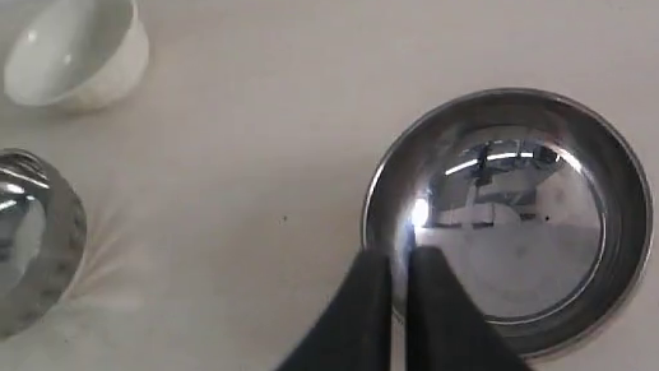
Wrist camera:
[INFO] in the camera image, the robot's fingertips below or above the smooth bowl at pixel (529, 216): Below.
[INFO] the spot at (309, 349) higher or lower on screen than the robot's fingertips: Lower.
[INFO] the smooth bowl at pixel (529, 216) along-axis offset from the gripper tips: 0.198 meters.
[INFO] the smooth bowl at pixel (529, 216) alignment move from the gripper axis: Right 0.073 meters, down 0.092 meters.
